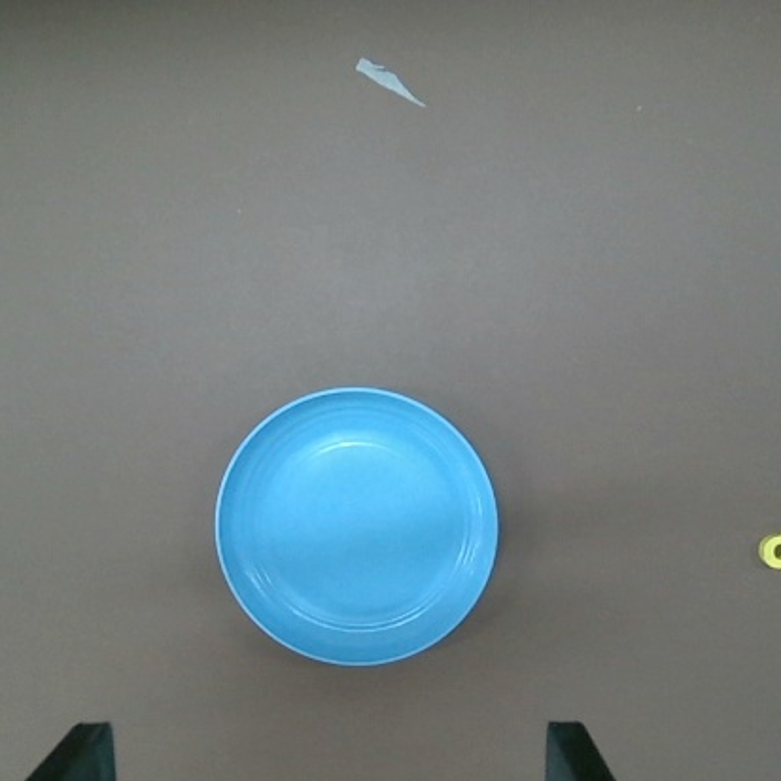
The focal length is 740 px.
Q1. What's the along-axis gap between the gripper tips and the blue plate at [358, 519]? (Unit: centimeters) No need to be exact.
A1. 37 cm.

